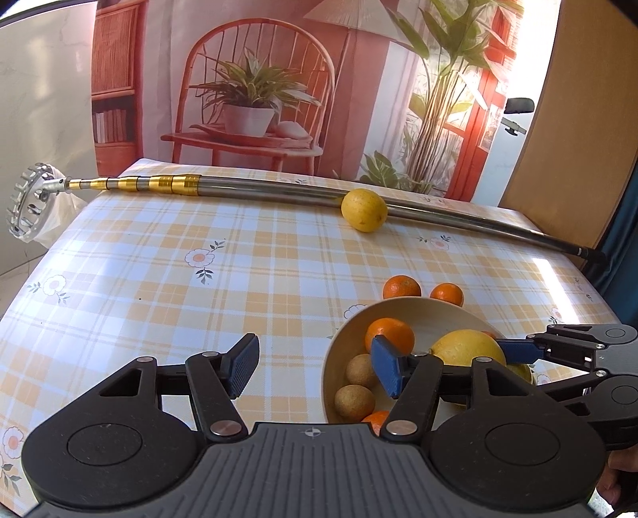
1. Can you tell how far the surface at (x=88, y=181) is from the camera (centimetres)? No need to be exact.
36cm
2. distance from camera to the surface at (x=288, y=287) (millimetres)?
285mm
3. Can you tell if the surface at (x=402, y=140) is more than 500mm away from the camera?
yes
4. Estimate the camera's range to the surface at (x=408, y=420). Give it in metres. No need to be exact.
0.06m
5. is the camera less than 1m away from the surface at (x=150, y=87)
yes
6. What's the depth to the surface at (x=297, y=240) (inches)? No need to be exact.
14in
